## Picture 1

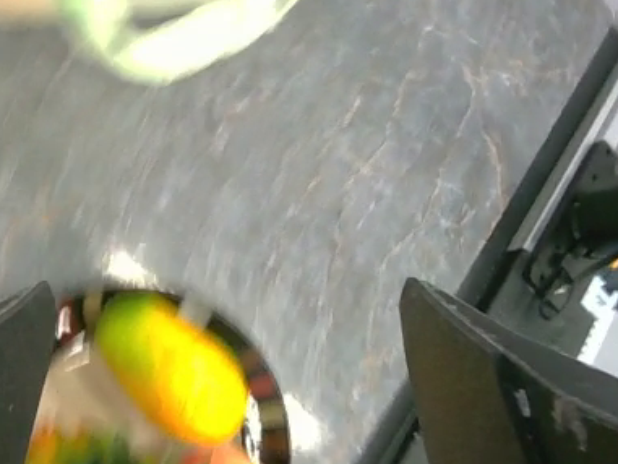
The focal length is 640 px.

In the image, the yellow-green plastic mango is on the left.
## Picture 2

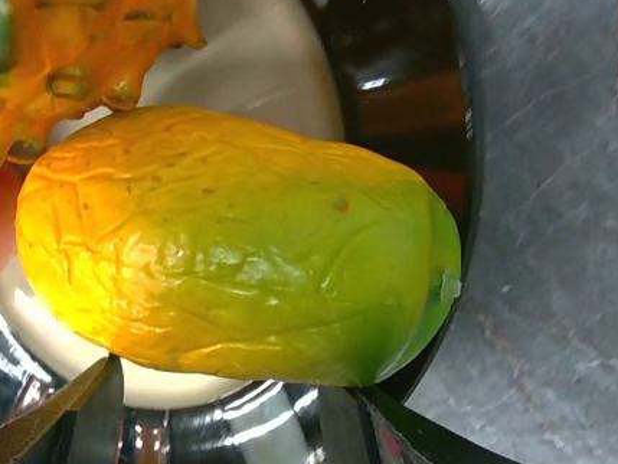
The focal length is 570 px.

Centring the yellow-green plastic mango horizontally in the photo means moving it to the right.
